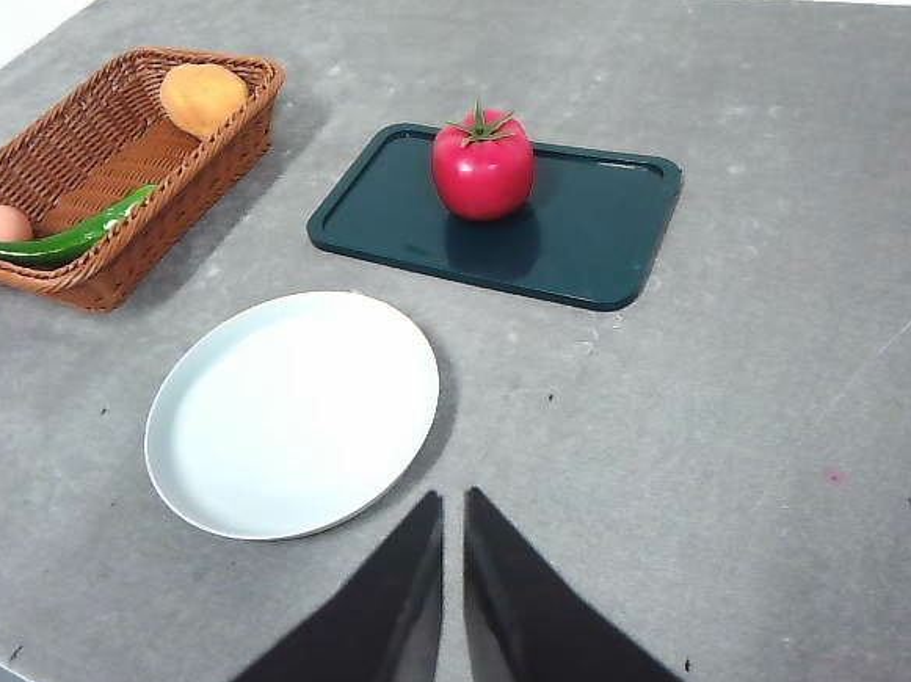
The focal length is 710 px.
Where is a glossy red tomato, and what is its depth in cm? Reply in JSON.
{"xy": [483, 166], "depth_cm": 49.8}
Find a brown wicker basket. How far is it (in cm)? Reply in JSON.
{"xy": [91, 166], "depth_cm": 65.1}
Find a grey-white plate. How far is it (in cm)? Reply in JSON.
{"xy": [292, 411], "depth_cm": 45.3}
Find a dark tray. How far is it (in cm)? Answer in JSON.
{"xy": [595, 231], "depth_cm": 52.2}
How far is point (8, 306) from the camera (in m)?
0.562
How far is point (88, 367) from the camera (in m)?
0.508
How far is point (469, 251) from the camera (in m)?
0.527
